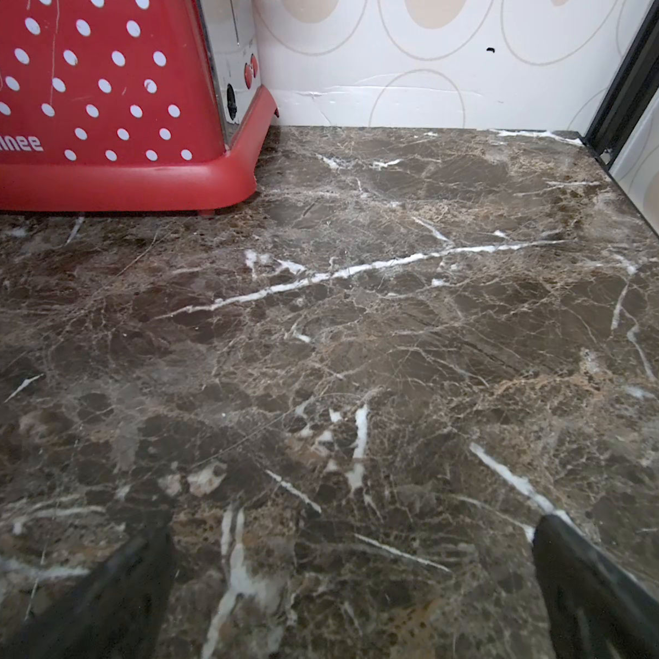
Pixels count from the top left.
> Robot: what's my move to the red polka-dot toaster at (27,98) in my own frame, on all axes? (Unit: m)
left by 0.184 meters, then up by 0.103 meters, then forward by 0.173 meters
